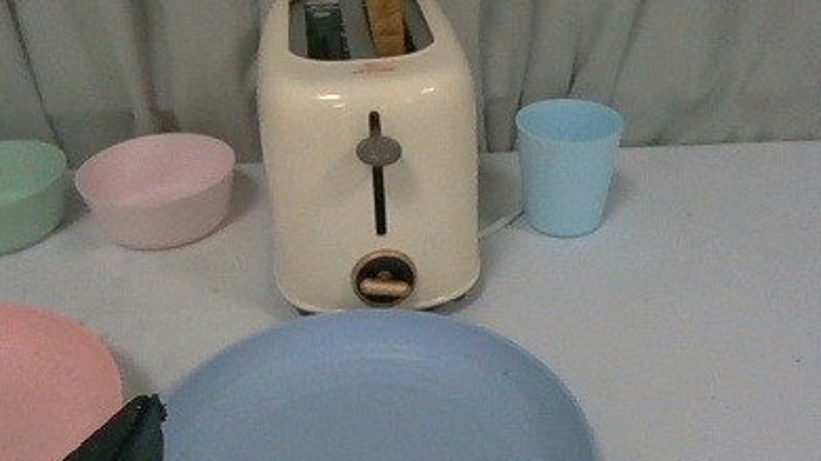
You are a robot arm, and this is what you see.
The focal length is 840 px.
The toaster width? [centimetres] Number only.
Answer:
12.4
